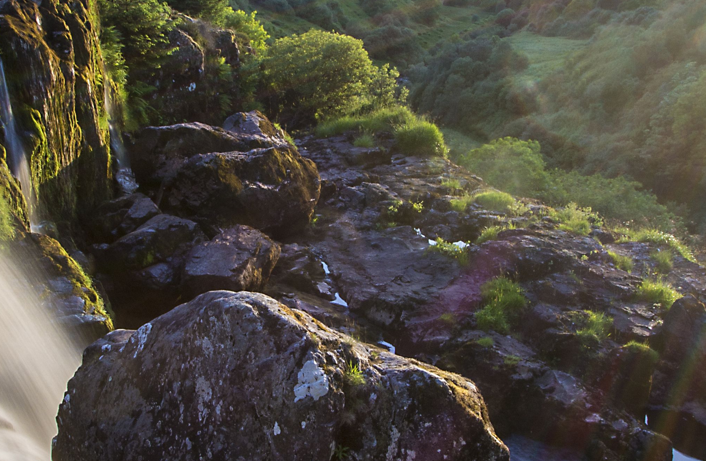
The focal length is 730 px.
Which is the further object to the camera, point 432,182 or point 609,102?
point 609,102

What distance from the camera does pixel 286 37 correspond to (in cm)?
3894

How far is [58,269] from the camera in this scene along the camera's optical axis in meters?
13.3

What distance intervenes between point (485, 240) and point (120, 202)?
10.3 metres

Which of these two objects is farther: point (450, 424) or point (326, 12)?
point (326, 12)

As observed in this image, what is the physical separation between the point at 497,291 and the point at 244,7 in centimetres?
5401

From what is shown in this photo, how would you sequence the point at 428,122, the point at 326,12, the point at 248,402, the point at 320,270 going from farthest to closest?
the point at 326,12
the point at 428,122
the point at 320,270
the point at 248,402

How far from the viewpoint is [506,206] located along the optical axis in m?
24.6

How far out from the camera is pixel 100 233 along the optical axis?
17307mm

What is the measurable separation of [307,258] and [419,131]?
14994 millimetres

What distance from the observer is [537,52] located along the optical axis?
6383 cm

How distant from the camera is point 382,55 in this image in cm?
7266

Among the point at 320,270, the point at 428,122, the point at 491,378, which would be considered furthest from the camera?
the point at 428,122

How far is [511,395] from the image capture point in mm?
15744

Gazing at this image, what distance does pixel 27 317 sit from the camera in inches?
469

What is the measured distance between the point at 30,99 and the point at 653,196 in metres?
29.4

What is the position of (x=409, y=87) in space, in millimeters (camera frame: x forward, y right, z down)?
(57392, 4491, -11314)

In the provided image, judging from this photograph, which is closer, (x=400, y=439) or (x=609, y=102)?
(x=400, y=439)

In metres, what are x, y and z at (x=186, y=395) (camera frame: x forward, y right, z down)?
(6.15, -1.39, 1.37)

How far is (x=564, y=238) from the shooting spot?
22200 mm

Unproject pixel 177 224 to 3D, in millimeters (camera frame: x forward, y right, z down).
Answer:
(17425, -4181, -175)

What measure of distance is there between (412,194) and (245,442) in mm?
20567

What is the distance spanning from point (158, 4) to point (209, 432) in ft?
78.5
